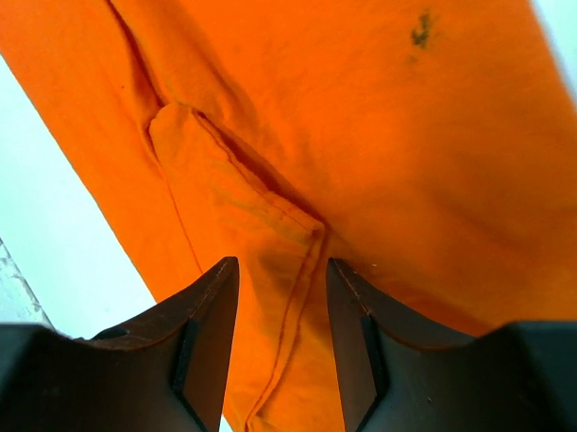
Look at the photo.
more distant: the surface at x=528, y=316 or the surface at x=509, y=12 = The surface at x=528, y=316
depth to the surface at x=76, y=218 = 240 mm
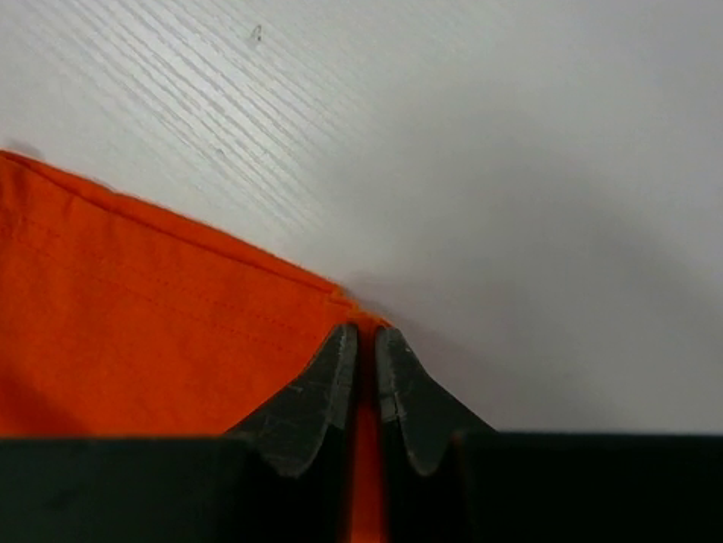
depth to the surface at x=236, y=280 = 171 mm
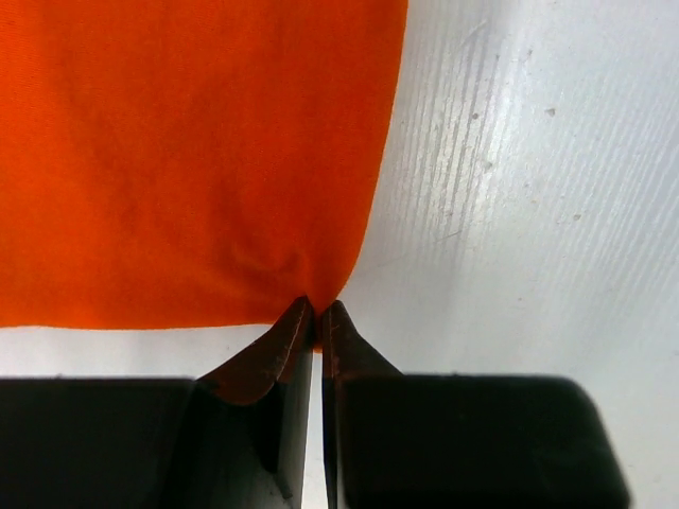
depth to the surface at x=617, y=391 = 34 mm
